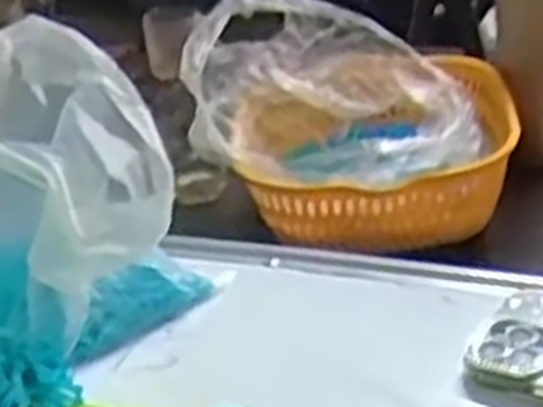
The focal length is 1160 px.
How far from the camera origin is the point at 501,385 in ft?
1.910

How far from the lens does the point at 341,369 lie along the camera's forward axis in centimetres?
62.9

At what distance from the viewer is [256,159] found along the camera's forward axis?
834 millimetres

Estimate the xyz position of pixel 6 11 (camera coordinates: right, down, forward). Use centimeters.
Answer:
(-25.6, -18.8, 119.0)

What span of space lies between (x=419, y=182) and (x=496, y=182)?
6.7cm

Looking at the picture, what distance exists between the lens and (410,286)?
2.212 ft

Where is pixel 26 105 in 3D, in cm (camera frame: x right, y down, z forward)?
(-13.2, -5.3, 65.8)

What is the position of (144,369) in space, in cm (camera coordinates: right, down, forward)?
(-6.8, 9.0, 63.8)

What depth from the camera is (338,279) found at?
693 millimetres

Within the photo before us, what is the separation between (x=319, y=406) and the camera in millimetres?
619

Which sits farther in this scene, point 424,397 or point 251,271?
point 251,271

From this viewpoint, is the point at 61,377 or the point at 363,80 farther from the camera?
the point at 363,80

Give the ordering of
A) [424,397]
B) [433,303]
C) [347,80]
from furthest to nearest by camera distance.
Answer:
[347,80] > [433,303] > [424,397]

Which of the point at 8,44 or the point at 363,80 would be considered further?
the point at 363,80

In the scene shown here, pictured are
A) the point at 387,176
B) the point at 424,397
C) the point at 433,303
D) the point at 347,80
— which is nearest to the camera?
the point at 424,397

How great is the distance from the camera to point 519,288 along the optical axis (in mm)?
646

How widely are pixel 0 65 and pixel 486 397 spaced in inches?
12.35

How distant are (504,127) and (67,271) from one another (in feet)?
1.282

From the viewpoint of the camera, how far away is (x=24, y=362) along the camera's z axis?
628 millimetres

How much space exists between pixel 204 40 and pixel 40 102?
0.301 m

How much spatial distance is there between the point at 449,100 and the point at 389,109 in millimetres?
94

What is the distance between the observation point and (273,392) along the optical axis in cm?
62.4

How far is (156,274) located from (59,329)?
6.8 centimetres
